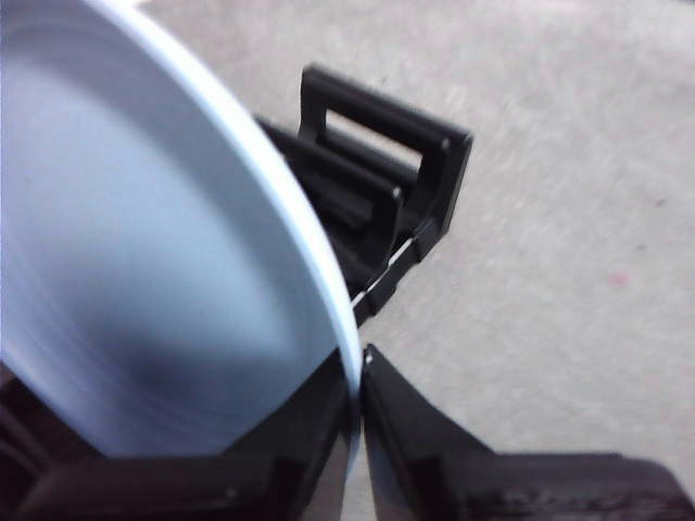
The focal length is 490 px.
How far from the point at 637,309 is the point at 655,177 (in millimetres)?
135

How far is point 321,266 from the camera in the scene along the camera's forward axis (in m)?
0.096

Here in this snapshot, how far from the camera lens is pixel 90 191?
0.460 feet

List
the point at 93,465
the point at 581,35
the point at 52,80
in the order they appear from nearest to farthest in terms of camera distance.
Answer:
the point at 93,465
the point at 52,80
the point at 581,35

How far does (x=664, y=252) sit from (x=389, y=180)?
0.623 feet

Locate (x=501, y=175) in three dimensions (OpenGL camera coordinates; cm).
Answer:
(11.0, 6.5, -37.4)

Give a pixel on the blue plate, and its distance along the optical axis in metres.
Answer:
(142, 272), 0.146 metres

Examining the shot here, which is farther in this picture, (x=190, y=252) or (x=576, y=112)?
(x=576, y=112)

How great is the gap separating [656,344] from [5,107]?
12.61 inches

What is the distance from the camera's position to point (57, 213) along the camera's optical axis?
0.150 metres

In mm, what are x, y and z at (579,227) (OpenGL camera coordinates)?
(154, 23, -341)

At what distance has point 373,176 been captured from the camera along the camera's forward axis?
256mm

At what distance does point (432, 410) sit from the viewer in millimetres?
94

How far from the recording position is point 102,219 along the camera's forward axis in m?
0.143

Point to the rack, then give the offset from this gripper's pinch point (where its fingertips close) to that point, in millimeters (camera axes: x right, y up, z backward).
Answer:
(391, 195), offset (18, 60, -118)

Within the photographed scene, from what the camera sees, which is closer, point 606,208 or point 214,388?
point 214,388

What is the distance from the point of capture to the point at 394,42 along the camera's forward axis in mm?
493

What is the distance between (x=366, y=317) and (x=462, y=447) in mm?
206

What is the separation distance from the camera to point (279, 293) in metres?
0.130
